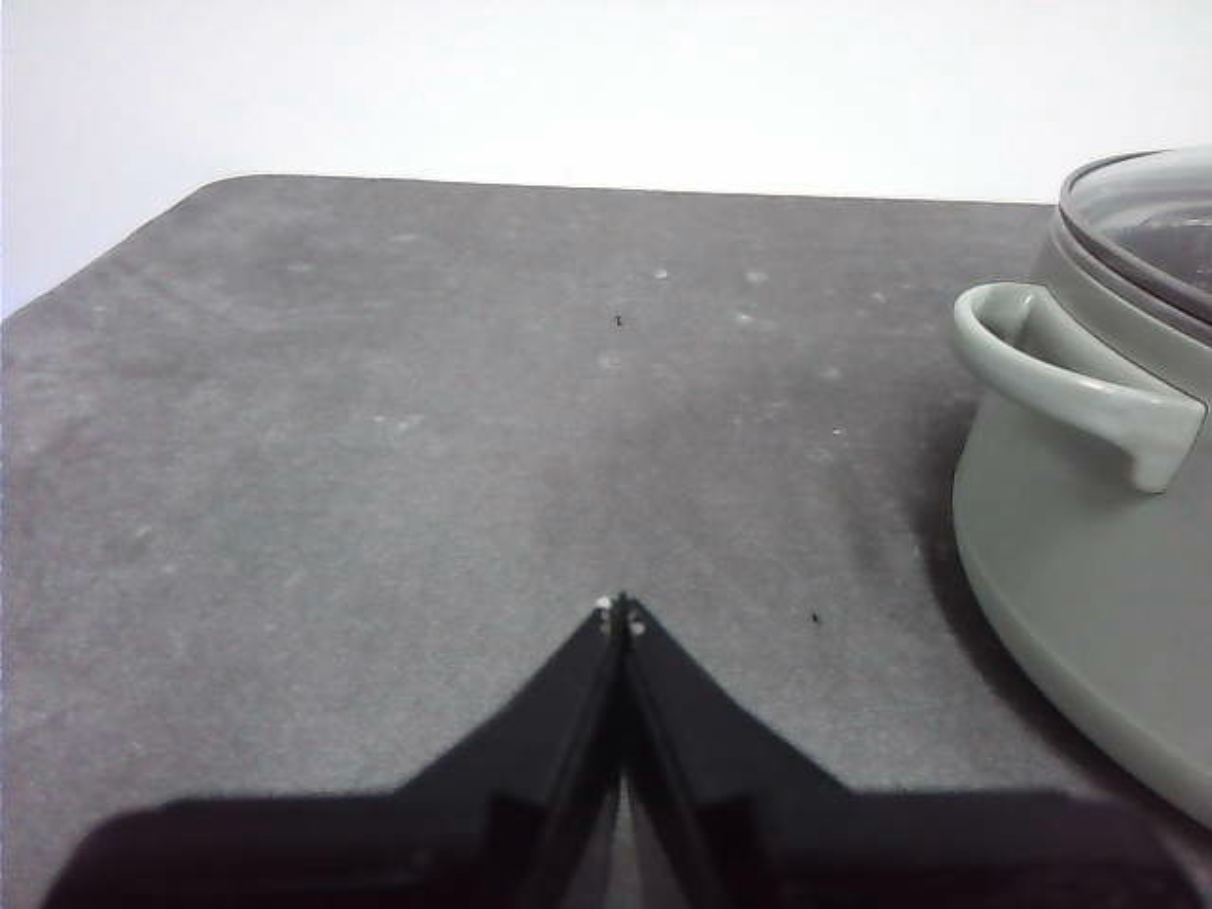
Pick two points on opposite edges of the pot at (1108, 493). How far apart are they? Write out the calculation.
Physical size ≈ 17.9 cm
Opposite edges: (1082, 169), (1082, 731)
Size in the image = 731 - 169 = 562 px
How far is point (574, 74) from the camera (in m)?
0.680
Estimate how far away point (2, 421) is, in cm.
39.4
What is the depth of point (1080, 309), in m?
0.230
